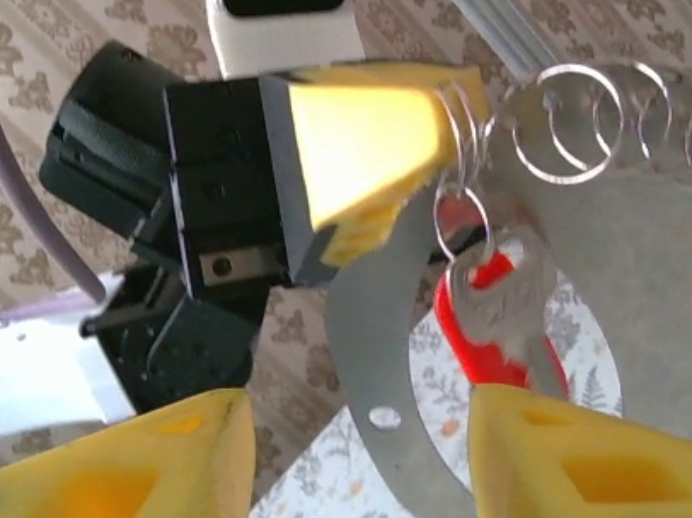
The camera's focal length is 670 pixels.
TCP to the key @ (481, 295) along tool axis = 2 inches.
